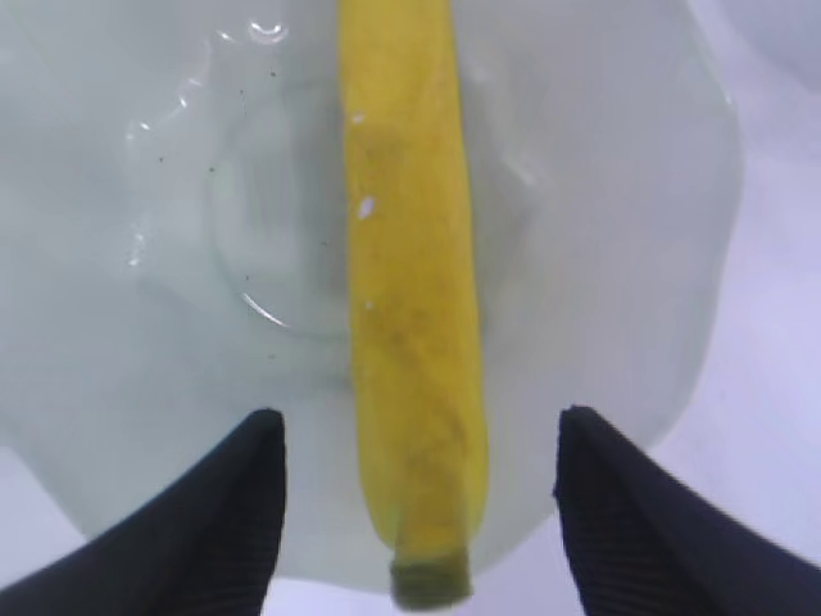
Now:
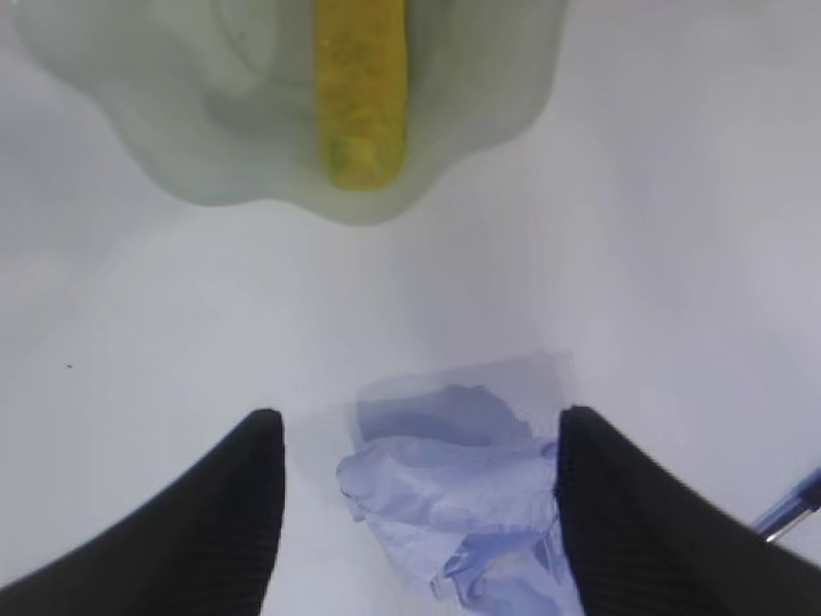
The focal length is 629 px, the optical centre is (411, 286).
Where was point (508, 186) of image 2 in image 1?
hidden
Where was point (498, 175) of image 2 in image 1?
hidden
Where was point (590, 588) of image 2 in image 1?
on the gripper
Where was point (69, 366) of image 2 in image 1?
out of view
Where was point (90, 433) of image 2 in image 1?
out of view
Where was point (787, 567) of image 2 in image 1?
on the gripper
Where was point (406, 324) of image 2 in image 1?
out of view
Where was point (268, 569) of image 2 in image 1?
on the gripper
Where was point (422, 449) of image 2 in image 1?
out of view
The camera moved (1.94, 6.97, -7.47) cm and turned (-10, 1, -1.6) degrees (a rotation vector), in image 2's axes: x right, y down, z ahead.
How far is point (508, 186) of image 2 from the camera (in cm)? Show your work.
In image 1: hidden, so can't triangulate
Depth by eye: about 30.3 cm
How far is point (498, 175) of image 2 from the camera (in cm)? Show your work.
In image 1: hidden, so can't triangulate
Depth by eye: about 30.2 cm
